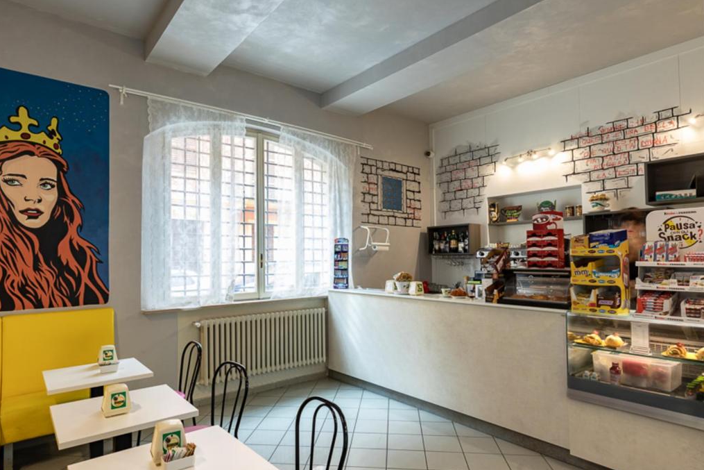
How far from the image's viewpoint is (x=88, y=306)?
3269 mm

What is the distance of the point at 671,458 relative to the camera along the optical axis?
2236 mm

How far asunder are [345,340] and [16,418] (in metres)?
2.78

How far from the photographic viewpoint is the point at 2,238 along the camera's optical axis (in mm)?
2959

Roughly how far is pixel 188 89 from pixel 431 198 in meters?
3.61

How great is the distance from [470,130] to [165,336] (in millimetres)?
4518

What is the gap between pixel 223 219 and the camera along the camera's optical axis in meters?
4.03

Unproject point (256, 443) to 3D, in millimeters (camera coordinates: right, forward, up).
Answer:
(-718, 3088, -1574)

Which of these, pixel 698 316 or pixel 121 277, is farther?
pixel 121 277

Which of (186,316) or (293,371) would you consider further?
(293,371)

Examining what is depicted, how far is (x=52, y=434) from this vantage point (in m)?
2.95

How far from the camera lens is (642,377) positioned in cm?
234

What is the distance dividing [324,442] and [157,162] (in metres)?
2.72

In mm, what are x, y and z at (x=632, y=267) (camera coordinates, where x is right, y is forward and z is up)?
(2711, 3949, -315)

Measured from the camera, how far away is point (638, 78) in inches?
163

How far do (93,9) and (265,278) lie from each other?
274 cm

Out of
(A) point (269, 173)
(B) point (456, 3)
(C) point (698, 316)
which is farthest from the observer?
(A) point (269, 173)

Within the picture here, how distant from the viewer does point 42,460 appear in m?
2.84

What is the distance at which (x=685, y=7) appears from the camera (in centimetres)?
328

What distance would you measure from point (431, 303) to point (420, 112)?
3.14 meters

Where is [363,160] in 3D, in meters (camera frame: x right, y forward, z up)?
(0.14, 5.26, 0.95)

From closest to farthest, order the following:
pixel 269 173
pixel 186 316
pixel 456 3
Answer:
1. pixel 456 3
2. pixel 186 316
3. pixel 269 173

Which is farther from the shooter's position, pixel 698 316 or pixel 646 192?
pixel 646 192
